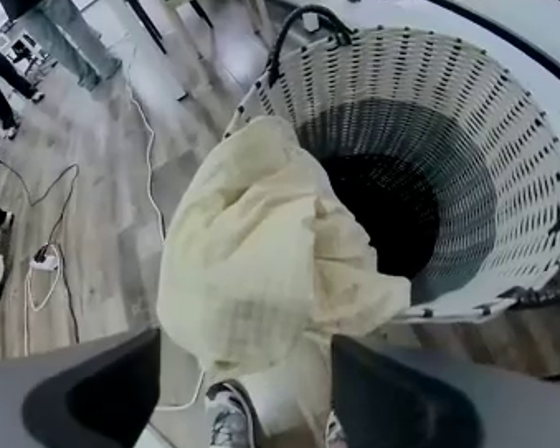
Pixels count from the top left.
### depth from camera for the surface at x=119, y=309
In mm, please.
666 mm

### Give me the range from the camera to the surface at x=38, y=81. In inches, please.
87.8 in

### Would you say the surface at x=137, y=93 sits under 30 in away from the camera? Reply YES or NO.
NO

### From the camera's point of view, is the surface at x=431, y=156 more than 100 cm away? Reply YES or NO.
NO

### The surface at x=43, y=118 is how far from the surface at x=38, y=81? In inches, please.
70.9 in

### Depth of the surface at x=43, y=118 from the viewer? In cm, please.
151.9 cm

